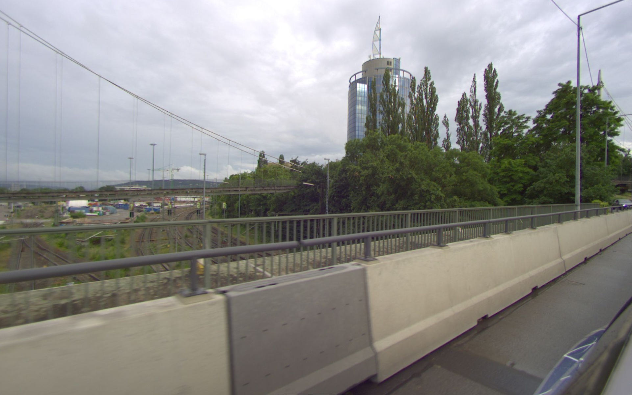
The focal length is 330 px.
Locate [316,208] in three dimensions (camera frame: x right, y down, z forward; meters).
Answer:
(0.00, 1.52, 48.94)

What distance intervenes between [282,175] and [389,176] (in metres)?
44.2

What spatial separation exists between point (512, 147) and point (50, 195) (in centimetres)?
6034

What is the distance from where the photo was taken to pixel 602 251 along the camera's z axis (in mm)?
9046

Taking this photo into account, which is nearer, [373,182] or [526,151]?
[373,182]

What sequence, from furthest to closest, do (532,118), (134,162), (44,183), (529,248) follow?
(532,118) → (134,162) → (44,183) → (529,248)

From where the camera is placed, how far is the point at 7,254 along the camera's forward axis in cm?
4957

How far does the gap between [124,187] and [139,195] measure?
2264 mm

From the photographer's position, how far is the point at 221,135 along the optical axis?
46.0m

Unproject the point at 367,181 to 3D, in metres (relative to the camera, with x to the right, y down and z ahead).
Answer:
(5.90, -1.79, 37.44)

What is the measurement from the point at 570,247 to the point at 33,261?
2338 inches

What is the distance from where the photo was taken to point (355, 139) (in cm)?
4499

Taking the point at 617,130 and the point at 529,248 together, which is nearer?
the point at 529,248

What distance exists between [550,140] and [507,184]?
12031 mm

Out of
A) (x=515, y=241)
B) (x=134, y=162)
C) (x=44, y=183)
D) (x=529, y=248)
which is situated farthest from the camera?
(x=134, y=162)

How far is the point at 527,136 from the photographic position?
143 ft

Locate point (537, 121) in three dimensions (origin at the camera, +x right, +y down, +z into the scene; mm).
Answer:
(33630, -11163, 49980)

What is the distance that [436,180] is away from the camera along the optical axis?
33364mm

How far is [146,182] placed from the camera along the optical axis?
45.9 metres

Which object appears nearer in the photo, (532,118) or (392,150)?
(392,150)

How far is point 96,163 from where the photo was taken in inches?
1504

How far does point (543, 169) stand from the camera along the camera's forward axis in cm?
3830

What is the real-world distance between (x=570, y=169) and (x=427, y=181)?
20.8m
